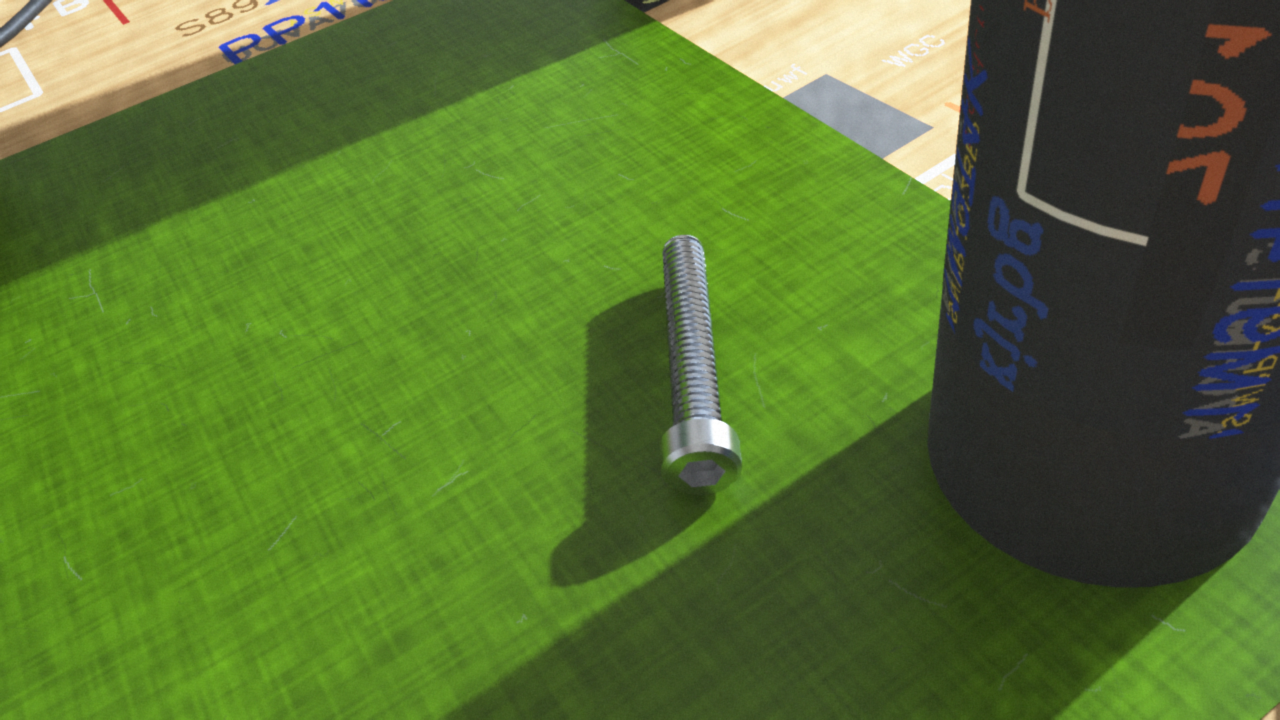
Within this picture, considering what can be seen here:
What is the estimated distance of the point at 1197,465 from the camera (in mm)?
147

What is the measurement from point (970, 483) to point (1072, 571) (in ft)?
0.072

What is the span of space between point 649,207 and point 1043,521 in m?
0.134

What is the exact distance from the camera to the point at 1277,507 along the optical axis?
0.177 m

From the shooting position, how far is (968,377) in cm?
16.2

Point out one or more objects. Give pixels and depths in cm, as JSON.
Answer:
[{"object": "bolt", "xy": [695, 397], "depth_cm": 19.9}]

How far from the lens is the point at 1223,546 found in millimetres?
166

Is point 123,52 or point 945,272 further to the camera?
point 123,52

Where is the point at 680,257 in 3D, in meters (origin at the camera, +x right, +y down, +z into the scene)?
(0.009, -0.023, 0.228)

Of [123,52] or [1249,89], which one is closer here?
[1249,89]

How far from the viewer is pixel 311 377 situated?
0.773 ft

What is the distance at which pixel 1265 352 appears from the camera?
0.426 feet

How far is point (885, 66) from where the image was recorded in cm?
29.5

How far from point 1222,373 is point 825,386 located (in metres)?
0.088

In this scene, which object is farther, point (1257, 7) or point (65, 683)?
point (65, 683)

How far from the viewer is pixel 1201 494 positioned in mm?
152

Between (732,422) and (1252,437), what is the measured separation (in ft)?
0.309

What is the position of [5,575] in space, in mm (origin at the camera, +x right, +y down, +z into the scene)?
(-131, 44, 207)
